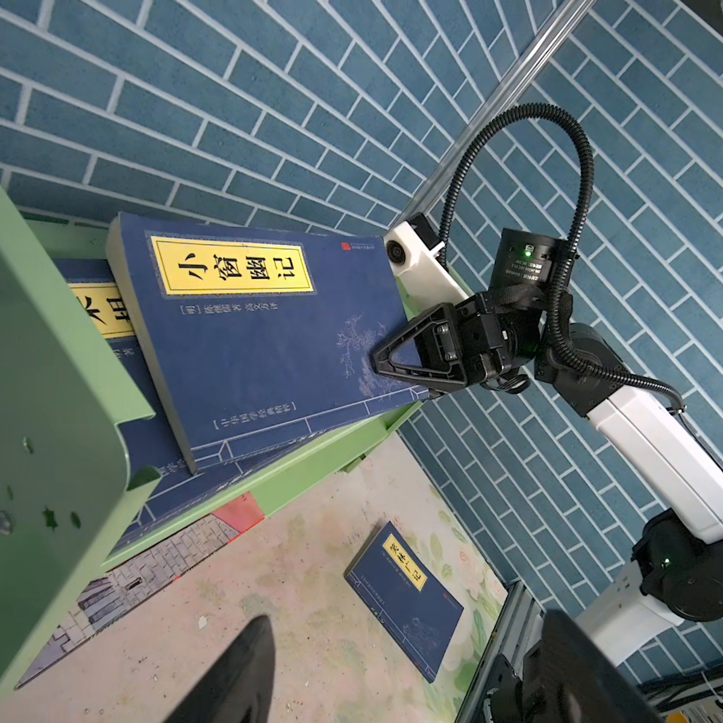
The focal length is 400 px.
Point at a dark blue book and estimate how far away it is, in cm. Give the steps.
Position in the image: (416, 608)
Opposite edges: (365, 546), (447, 646)
Size in the image = sqrt((447 - 365)**2 + (646 - 546)**2) = 129 px
Real size ~ 19.1 cm
Distance = focal length * real size / size in the image = 400 * 19.1 / 129 = 59.2 cm
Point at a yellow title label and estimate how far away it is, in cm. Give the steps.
Position in the image: (202, 267)
Opposite edges: (158, 265), (305, 265)
Size in the image = 305 - 158 = 147 px
Real size ~ 8.4 cm
Distance = focal length * real size / size in the image = 400 * 8.4 / 147 = 22.9 cm
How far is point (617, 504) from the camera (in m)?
0.78
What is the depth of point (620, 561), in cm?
79.0
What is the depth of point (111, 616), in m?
0.28
